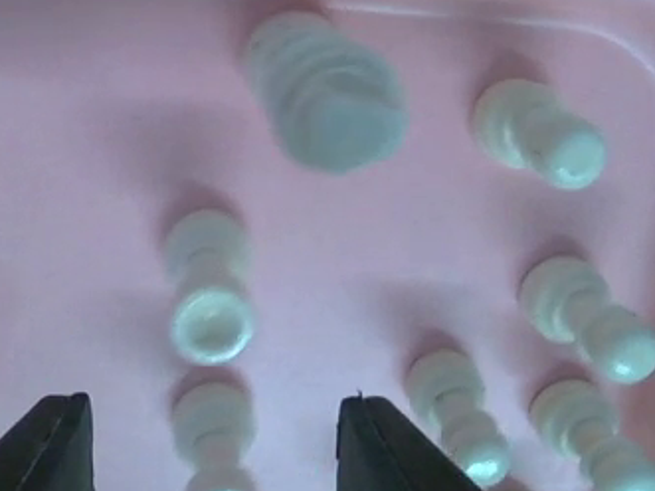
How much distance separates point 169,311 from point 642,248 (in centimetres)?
9.4

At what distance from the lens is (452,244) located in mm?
157

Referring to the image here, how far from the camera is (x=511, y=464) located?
0.586 feet

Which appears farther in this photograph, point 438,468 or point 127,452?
point 127,452

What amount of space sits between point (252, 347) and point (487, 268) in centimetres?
4.9

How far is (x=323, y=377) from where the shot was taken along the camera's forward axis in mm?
163

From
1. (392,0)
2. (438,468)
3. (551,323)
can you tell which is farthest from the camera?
(551,323)

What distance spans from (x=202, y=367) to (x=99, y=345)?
0.83 inches

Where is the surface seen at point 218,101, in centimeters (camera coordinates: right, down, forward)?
(-2.0, -2.6, 13.7)

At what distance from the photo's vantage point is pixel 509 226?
157 mm

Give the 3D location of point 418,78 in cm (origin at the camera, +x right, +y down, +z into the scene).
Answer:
(1.6, -3.1, 14.3)

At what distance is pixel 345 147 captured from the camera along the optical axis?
89 millimetres

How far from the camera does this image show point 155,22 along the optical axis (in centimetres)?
13.0

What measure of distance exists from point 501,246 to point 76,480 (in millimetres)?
99

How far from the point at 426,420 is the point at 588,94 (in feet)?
0.232

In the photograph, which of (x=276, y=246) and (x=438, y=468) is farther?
(x=276, y=246)

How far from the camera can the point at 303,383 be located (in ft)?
0.533

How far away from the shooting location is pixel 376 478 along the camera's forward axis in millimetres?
79

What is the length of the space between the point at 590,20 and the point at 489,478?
0.083m

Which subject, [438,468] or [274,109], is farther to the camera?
[274,109]

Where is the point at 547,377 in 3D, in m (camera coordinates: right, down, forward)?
(0.045, 0.027, 0.172)

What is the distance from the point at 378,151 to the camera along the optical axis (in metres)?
0.089

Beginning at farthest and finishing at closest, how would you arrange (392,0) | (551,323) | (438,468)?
(551,323)
(392,0)
(438,468)
